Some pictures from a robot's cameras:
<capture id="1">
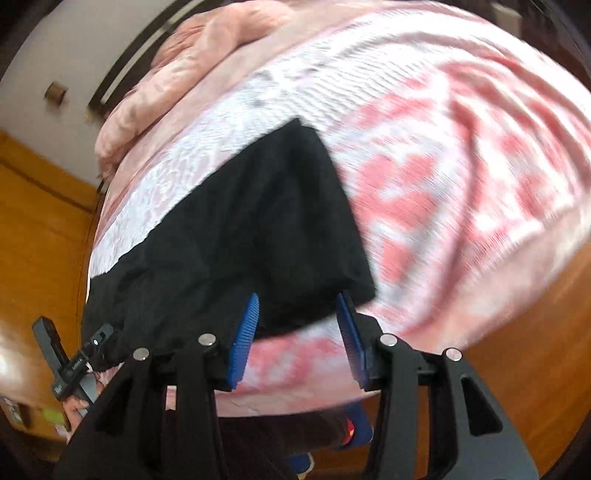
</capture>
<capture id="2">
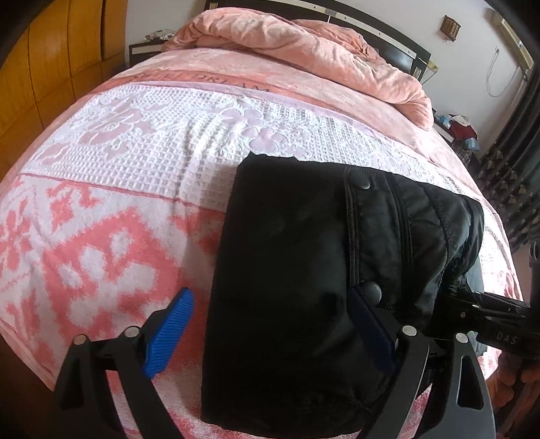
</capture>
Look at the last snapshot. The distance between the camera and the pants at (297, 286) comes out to 133 millimetres.
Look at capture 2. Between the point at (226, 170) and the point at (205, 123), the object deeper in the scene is the point at (205, 123).
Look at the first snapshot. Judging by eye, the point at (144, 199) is 459 millimetres from the camera.
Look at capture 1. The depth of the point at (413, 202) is 151 millimetres.
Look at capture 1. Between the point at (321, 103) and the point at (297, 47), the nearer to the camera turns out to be the point at (321, 103).
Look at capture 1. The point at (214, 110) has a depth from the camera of 425 millimetres.
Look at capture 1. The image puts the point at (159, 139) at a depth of 619 millimetres.
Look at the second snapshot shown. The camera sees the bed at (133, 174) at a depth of 215 millimetres.
